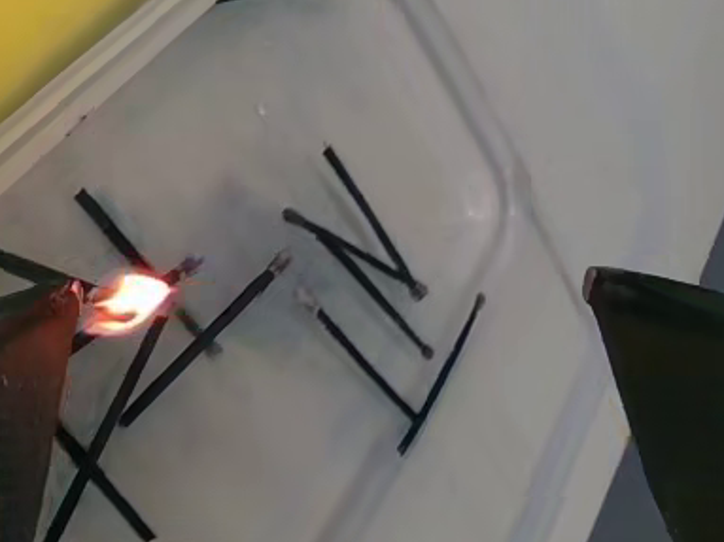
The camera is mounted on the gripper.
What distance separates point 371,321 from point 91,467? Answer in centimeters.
I get 8.8 centimeters.

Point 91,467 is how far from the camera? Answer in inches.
About 5.8 inches.

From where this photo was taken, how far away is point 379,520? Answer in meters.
Roughly 0.209 meters.

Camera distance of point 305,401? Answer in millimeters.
191 millimeters, roughly.

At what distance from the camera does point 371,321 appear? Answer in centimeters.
The camera is 20.9 centimeters from point 371,321.

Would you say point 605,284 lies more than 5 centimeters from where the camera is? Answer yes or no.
yes

